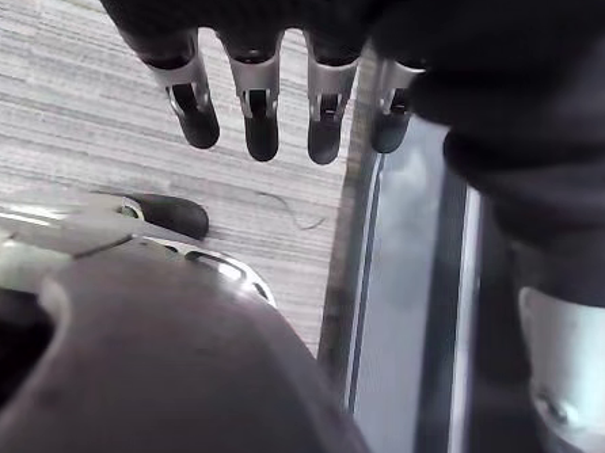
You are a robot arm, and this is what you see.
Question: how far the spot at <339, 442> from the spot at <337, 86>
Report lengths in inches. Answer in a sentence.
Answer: The vector from the spot at <339, 442> to the spot at <337, 86> has a length of 4.3 inches.

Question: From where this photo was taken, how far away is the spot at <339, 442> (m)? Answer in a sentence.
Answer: The spot at <339, 442> lies at roughly 0.081 meters from the camera.

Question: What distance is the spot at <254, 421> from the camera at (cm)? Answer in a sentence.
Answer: The distance between the lens and the spot at <254, 421> is 7.2 centimeters.

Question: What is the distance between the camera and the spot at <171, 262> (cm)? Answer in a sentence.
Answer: The camera sees the spot at <171, 262> at a depth of 15.5 centimeters.

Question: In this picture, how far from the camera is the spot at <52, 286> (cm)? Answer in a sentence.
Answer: From where the picture was taken, the spot at <52, 286> is about 9.9 centimeters away.

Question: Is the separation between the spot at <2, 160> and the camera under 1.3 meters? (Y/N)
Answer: Y

